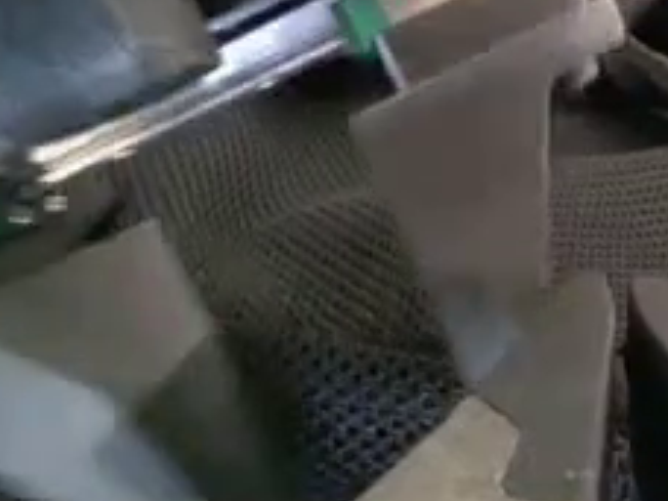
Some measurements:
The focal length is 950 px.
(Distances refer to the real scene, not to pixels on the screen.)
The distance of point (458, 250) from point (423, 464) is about 5.3 centimetres.
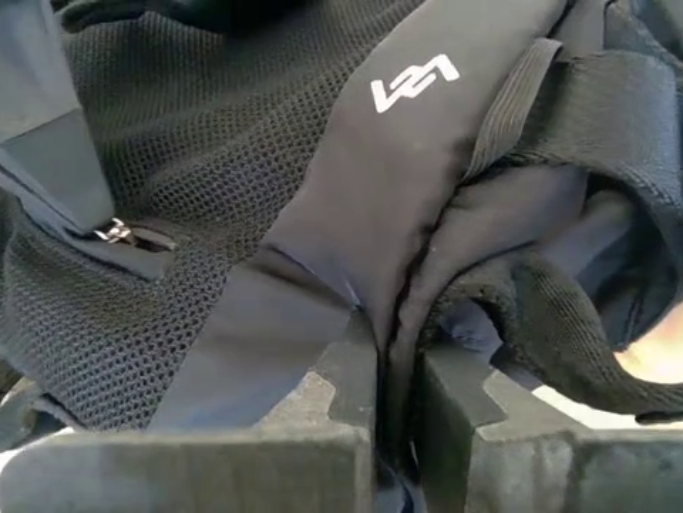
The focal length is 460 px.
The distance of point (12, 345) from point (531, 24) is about 17.7 centimetres.
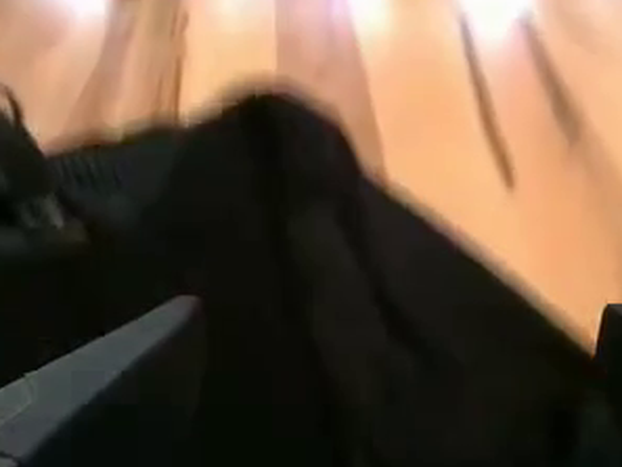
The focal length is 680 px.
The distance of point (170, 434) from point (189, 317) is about 1.7 centimetres.
